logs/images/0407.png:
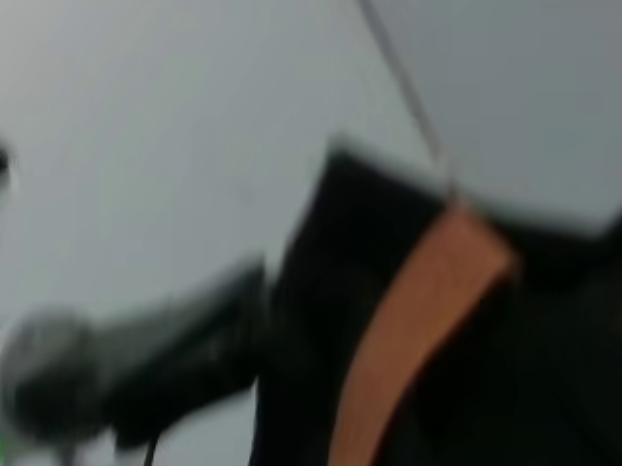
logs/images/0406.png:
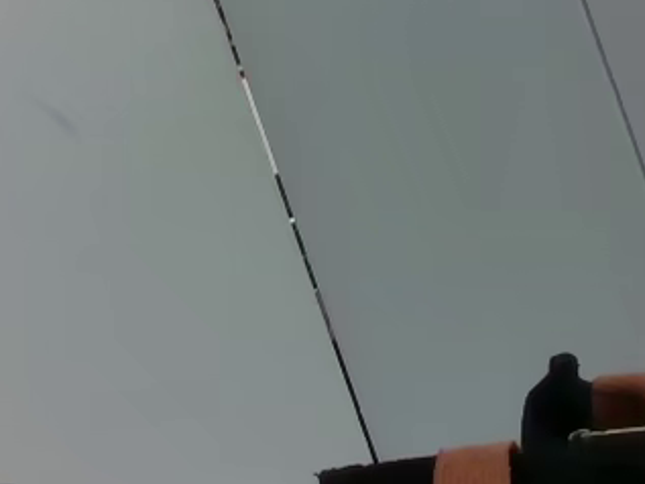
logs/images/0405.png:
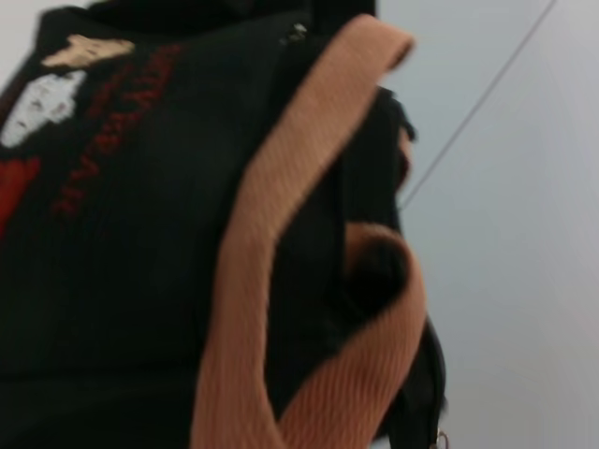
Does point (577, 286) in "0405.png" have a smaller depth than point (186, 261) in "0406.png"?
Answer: yep
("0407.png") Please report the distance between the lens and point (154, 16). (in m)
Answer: 0.904
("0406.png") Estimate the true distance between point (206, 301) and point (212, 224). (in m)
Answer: 0.066
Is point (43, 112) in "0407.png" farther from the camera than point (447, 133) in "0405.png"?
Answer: yep
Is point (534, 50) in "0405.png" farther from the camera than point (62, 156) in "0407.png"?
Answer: nope
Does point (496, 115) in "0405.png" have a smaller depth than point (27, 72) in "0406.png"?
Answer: yep
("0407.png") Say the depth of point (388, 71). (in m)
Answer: 0.958
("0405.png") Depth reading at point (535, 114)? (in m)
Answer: 0.637
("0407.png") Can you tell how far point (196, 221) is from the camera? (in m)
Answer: 0.869
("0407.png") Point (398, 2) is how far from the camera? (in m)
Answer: 0.943
